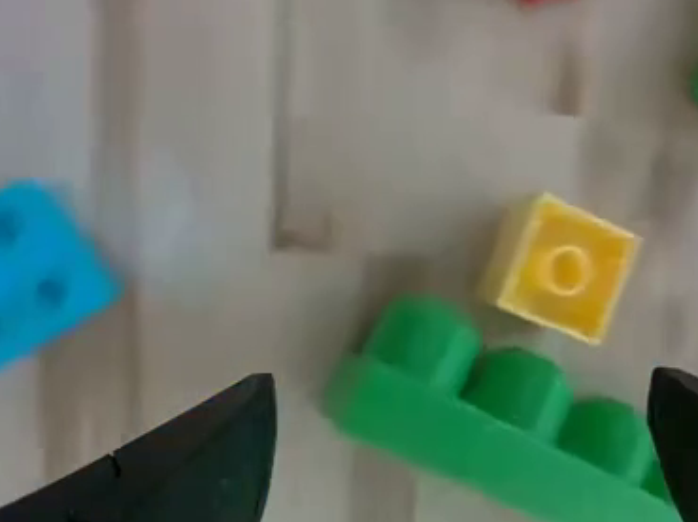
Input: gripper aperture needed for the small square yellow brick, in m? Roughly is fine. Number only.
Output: 0.04
